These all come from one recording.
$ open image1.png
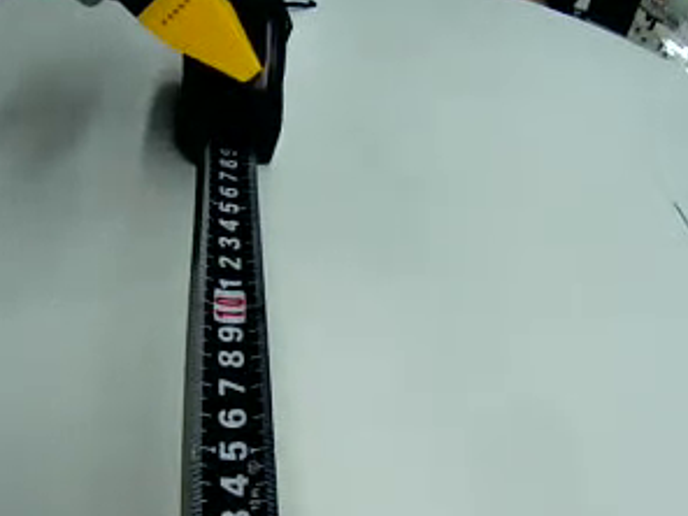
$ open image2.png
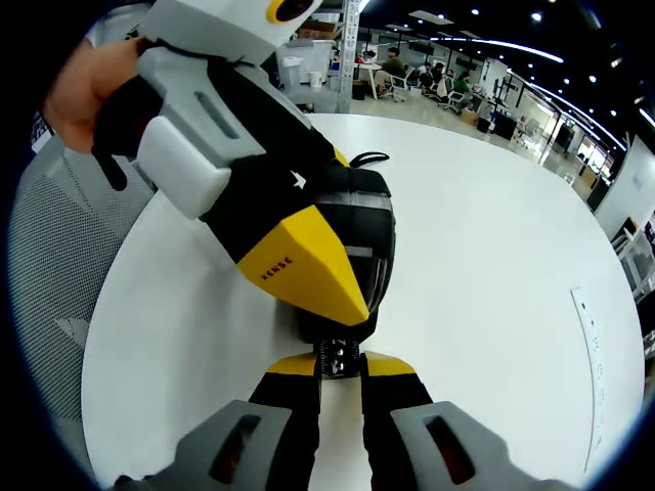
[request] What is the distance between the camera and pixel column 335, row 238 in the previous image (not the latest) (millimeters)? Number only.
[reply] 207
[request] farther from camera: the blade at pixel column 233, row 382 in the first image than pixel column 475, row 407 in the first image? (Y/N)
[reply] N
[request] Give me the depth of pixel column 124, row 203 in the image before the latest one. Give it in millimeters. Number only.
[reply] 201
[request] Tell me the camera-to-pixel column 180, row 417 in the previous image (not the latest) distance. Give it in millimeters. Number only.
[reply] 142
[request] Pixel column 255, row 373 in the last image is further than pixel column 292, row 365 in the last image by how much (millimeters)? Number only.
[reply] 27
